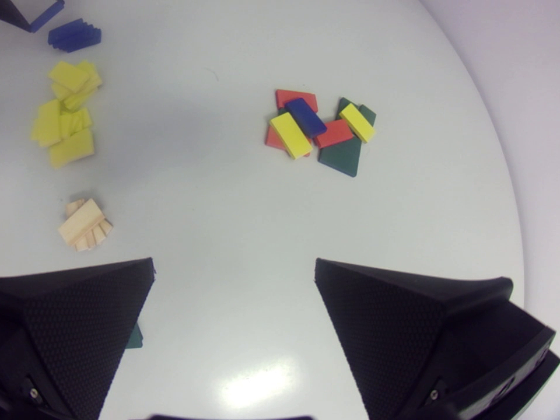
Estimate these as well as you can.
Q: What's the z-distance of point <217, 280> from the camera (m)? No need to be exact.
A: 0.21 m
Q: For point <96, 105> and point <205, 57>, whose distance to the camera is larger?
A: Point <205, 57>
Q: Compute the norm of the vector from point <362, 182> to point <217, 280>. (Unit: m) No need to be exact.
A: 0.17 m
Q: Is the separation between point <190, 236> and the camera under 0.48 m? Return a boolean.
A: True
